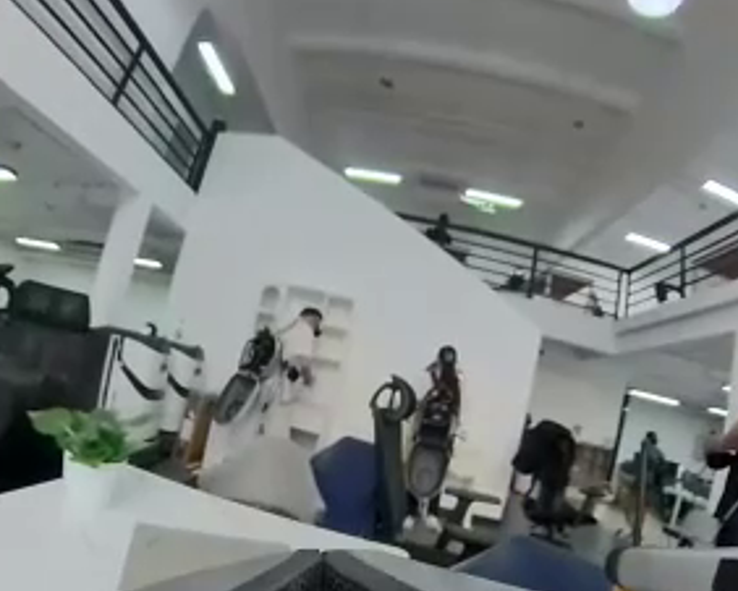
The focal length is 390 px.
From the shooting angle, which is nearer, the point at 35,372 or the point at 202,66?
the point at 35,372

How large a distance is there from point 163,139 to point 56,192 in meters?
1.58

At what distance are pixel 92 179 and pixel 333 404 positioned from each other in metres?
3.40

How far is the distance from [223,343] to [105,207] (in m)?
2.41

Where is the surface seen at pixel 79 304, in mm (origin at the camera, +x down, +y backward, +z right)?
(4, -1405, -1203)

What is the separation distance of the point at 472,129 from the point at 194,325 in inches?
204.77

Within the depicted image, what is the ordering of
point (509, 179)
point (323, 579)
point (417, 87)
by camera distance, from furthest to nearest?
point (509, 179)
point (417, 87)
point (323, 579)

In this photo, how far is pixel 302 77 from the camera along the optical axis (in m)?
5.81

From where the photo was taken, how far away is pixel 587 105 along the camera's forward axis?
17.569ft

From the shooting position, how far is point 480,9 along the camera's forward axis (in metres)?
4.47

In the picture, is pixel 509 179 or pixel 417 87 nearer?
pixel 417 87

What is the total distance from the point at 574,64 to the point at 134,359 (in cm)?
613.9

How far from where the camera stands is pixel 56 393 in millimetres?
1227

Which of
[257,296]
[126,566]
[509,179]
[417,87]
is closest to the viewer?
[126,566]

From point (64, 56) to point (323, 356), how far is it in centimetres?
316.6

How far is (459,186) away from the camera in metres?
7.60

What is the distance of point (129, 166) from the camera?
3.00 meters

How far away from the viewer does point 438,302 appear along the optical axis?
3881mm

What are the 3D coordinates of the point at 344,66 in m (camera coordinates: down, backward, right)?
(-3.375, -5.563, -0.290)

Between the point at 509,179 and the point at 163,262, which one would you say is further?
the point at 509,179

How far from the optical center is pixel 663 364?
5.25m

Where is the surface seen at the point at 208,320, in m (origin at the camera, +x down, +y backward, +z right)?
(0.218, -3.653, -1.562)

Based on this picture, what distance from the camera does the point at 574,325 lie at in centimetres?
532.2
